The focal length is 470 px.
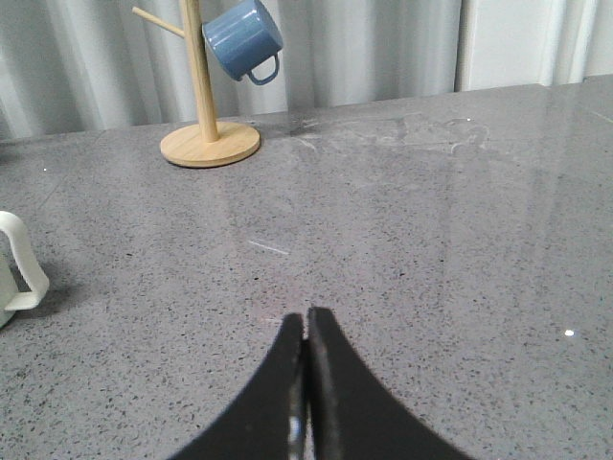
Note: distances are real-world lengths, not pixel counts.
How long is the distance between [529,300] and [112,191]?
431 millimetres

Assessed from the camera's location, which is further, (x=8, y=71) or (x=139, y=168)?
(x=8, y=71)

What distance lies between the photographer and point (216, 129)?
1.941ft

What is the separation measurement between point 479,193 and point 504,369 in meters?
0.220

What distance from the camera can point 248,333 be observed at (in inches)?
12.34

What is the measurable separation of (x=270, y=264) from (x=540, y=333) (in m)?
0.198

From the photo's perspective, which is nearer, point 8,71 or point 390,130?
point 390,130

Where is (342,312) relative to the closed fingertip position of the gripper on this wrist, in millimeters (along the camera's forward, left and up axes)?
(205, -21, -32)

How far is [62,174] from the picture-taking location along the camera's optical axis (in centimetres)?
57.6

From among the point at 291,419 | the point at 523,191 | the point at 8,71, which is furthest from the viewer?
the point at 8,71

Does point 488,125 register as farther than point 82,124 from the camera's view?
No

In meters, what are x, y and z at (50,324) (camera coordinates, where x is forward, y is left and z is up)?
(0.338, 0.186, -0.074)

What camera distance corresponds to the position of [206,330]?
0.319m

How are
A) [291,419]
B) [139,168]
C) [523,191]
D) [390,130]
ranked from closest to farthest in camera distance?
[291,419], [523,191], [139,168], [390,130]

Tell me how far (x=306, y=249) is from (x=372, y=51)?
43.4 cm

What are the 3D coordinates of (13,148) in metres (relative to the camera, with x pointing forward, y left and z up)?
(0.679, 0.425, 0.103)

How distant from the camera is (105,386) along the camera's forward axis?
284 millimetres

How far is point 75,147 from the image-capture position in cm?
66.2

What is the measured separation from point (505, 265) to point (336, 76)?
1.527 feet

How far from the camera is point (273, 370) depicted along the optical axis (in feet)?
0.281

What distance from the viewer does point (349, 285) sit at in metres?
0.348

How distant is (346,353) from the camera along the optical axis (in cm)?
9.2

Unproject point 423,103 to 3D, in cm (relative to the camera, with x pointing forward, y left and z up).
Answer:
(70.3, -17.0, 17.4)

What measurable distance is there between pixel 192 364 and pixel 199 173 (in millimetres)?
297

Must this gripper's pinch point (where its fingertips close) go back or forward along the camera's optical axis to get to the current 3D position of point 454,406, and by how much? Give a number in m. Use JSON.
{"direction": "forward", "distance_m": 0.136}

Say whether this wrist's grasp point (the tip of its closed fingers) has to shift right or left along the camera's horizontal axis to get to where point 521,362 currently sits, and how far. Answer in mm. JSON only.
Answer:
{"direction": "right", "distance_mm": 122}

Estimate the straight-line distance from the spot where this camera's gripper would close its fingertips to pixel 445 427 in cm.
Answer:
16.1
